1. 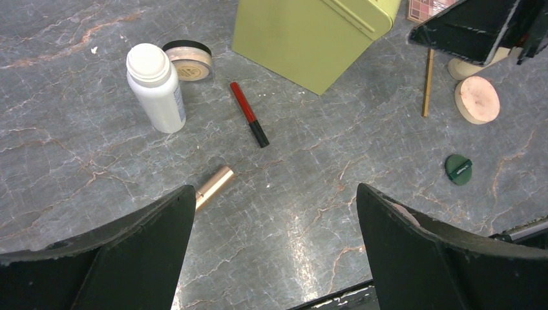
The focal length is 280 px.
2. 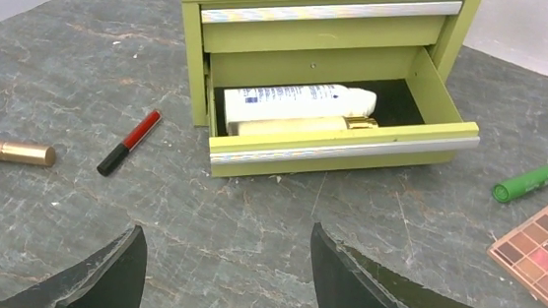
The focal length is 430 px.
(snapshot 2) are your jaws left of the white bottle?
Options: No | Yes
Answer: Yes
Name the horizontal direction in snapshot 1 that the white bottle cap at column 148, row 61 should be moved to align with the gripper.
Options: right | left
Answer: right
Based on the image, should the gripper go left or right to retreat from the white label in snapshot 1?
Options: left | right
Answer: right
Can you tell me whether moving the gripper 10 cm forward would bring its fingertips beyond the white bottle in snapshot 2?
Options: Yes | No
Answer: No
